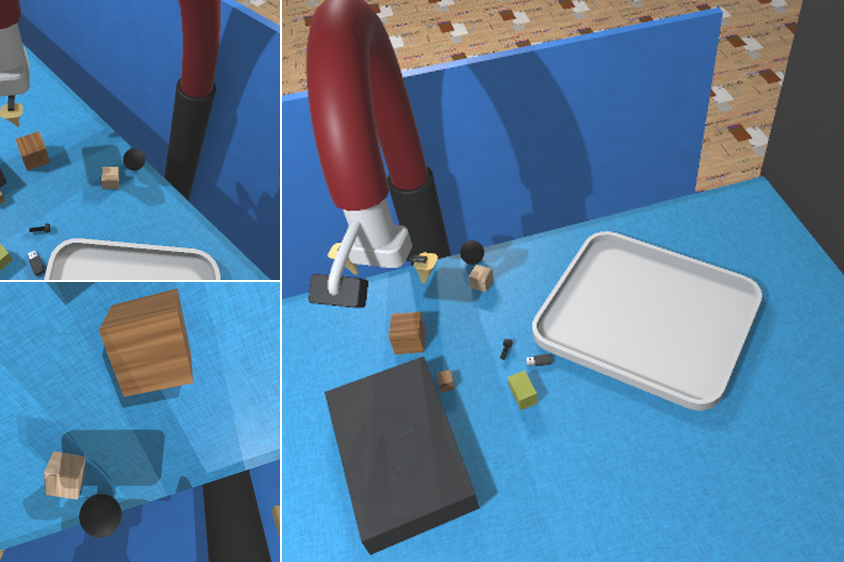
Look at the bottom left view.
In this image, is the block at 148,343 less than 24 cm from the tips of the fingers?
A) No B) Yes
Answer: B
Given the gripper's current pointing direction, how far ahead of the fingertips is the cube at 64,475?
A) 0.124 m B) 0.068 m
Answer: A
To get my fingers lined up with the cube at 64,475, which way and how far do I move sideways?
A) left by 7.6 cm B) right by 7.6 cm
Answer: A
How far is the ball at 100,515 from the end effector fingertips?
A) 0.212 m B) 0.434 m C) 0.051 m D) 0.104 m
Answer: A
